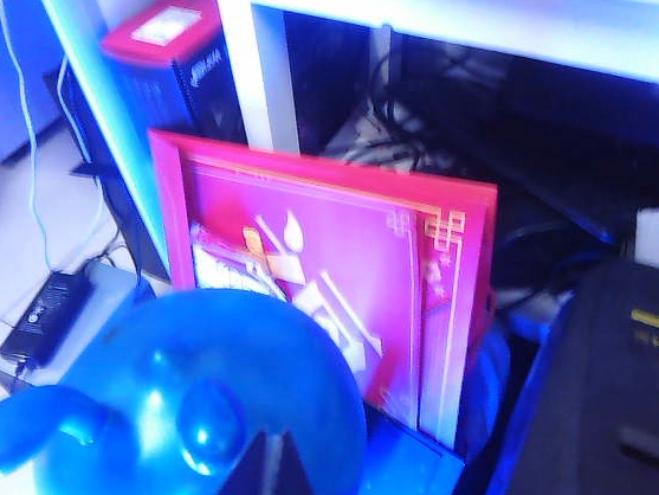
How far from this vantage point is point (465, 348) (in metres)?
0.479

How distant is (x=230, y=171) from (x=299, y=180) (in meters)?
0.092

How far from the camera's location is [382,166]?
2.573 ft

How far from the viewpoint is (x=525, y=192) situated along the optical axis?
2.237 ft

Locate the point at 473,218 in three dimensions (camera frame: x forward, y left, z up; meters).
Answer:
(0.434, -0.116, 0.023)

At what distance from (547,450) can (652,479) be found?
0.062 m

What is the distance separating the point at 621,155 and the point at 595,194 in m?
0.070

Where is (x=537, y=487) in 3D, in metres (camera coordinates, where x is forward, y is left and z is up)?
(0.348, -0.132, -0.151)

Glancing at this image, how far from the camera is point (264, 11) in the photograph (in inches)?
20.44

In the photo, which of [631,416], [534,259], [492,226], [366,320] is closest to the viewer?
[631,416]

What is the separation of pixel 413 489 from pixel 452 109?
0.506m

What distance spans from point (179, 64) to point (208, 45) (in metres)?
0.045

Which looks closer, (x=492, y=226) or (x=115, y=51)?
(x=492, y=226)

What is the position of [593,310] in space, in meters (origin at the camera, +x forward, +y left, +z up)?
(0.426, -0.206, -0.049)

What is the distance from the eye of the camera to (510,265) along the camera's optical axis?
0.668 meters

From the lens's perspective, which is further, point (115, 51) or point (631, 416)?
point (115, 51)

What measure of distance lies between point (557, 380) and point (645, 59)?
0.232 metres

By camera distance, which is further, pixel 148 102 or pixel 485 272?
pixel 148 102

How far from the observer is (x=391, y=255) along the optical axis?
486 mm

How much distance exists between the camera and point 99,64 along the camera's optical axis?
23.51 inches

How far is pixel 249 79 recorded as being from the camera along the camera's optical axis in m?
0.573

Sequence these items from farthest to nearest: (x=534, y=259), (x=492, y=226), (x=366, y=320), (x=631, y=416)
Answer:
(x=534, y=259), (x=366, y=320), (x=492, y=226), (x=631, y=416)

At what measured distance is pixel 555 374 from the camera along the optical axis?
0.394 m
